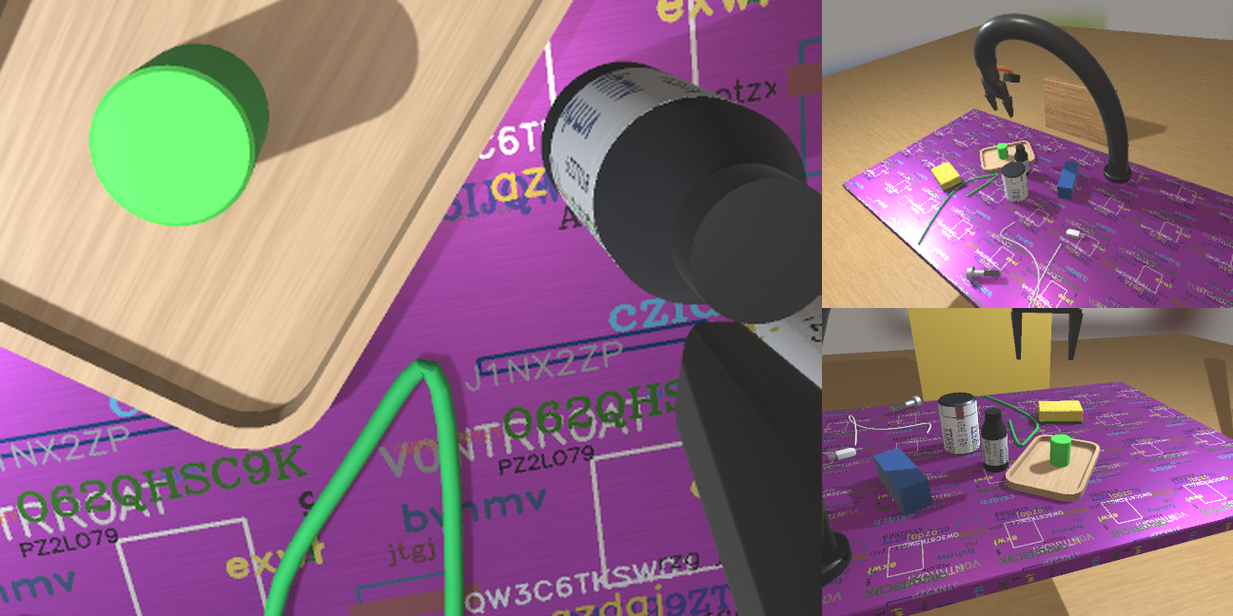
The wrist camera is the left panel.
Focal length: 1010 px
Based on this photo, what's the distance between the bottle at (691,192) and the cylinder at (180,136)?
As the crow flies, the bottle at (691,192) to the cylinder at (180,136) is 11.8 centimeters.

the depth at the bottle at (691,192)?
Looking through the camera, the bottle at (691,192) is about 20.4 centimeters away.

Relative to the camera, is the tray at (343,57) nearer than the cylinder at (180,136)?
No.

How much distance separates the camera from the spot at pixel (145,559)?
Seen from the camera, the spot at pixel (145,559) lies at a depth of 34.2 centimeters.

From where this photo was taken, how far away is the spot at pixel (173,37)?
Seen from the camera, the spot at pixel (173,37) lies at a depth of 28.0 centimeters.

